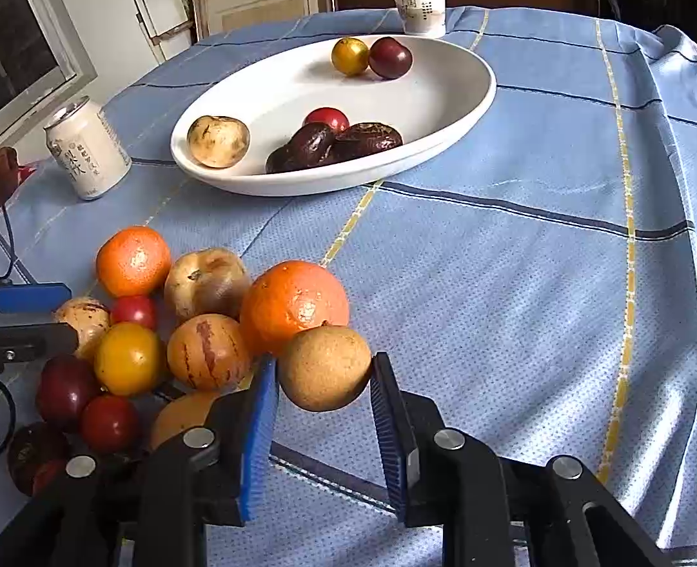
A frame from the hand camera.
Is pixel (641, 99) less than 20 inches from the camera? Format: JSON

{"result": true}

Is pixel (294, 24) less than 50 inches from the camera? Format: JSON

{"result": true}

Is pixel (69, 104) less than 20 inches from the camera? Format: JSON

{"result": true}

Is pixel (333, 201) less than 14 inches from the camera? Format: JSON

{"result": true}

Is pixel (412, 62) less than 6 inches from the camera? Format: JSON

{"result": false}

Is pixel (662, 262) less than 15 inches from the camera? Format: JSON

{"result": true}

